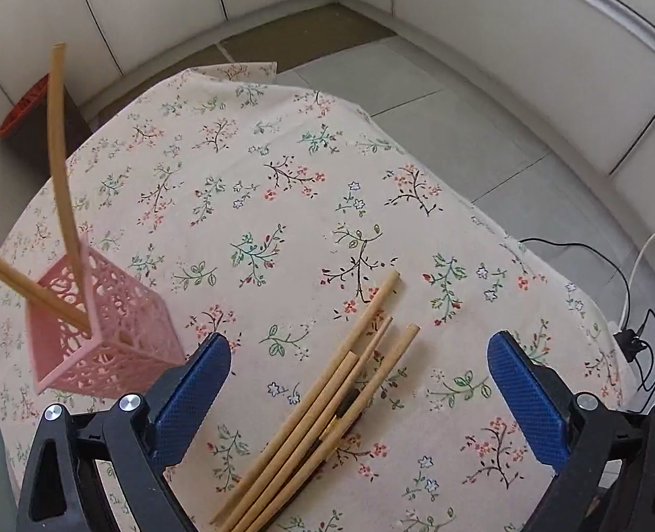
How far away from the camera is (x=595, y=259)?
0.46 m

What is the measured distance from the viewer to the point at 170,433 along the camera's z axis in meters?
0.07

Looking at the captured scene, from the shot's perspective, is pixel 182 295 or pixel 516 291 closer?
pixel 516 291

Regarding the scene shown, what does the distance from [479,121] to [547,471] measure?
2.312 ft

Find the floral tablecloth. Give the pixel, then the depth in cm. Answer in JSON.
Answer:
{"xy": [308, 199], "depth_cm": 26.2}

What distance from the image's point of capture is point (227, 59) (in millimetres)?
837

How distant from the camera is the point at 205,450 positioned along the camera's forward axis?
192mm

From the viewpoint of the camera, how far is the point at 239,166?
0.29 metres

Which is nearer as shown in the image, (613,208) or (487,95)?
(613,208)

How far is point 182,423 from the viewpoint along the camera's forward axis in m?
0.08

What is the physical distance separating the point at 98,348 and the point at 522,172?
0.72 meters

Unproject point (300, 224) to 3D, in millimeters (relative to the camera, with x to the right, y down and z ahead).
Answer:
(-22, -33, 254)

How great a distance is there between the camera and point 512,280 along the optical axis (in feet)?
0.70

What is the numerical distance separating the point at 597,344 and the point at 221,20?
1256 millimetres

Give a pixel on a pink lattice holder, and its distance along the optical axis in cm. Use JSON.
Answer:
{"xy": [102, 323], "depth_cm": 13.5}

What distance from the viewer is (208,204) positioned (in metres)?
0.27

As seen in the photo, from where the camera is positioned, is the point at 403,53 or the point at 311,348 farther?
the point at 403,53

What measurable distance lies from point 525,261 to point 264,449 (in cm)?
25.5

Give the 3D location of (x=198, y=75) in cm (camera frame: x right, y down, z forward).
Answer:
(-18.3, -25.5, 35.3)
